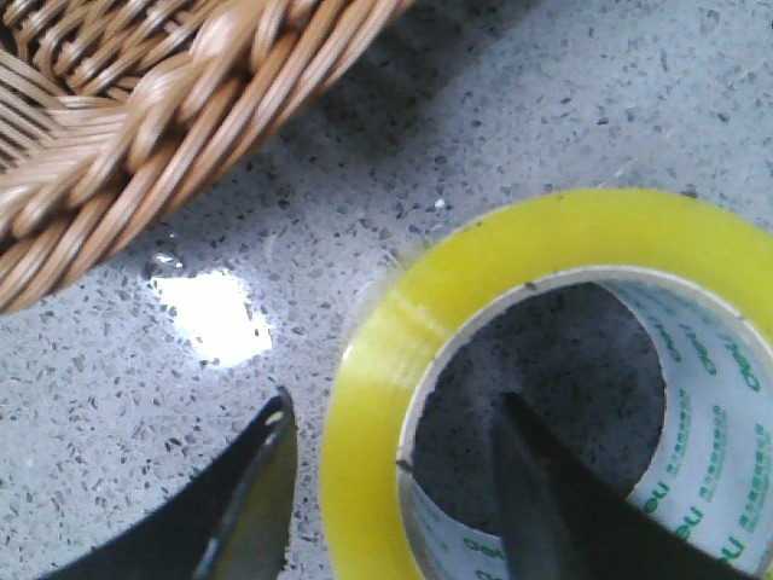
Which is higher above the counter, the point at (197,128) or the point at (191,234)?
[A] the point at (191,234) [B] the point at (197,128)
[B]

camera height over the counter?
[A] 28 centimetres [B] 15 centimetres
[B]

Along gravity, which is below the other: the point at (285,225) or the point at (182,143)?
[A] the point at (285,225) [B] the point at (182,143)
[A]

